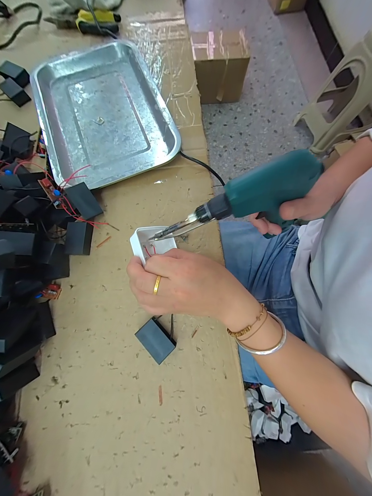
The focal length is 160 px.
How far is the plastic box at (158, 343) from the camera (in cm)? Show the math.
Endpoints: (143, 325), (168, 355)
Actual size: about 5.1 cm
Apparent size = sqrt((168 - 143)^2 + (355 - 325)^2) = 39 px
Depth = focal length * actual size / apparent size = 160 * 5.1 / 39 = 20.9 cm
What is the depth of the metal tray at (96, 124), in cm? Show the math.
Endpoints: (72, 52), (115, 183)
Actual size: about 24.7 cm
Apparent size = sqrt((115 - 72)^2 + (183 - 52)^2) = 138 px
Depth = focal length * actual size / apparent size = 160 * 24.7 / 138 = 28.6 cm
